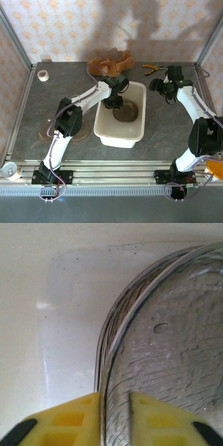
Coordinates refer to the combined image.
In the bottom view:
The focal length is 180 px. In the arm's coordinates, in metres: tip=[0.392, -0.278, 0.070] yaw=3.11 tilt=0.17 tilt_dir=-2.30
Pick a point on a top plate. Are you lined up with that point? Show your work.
Top plate: at (185, 349)
Going straight down, the gripper lands at: (108, 361)
Offset right in the picture ≈ 0.055 m
Offset up in the picture ≈ 0.011 m
Picture right, in the arm's axes = (cos(yaw), sin(yaw)) = (cos(3.11), sin(3.11)) = (-1.000, 0.032)
Picture up, in the arm's axes = (-sin(yaw), cos(yaw)) = (-0.032, -1.000)
Move = offset right · picture right + offset up · picture up = 0.055 · (-1.000, 0.032) + 0.011 · (-0.032, -1.000) = (-0.055, -0.009) m
Target = tip + move = (0.392, -0.278) + (-0.055, -0.009) = (0.337, -0.287) m
Distance to move = √((-0.055)² + (-0.009)²) = 0.056 m
Lined up (within 0.02 m)? 0.056 ≥ 0.02, so no
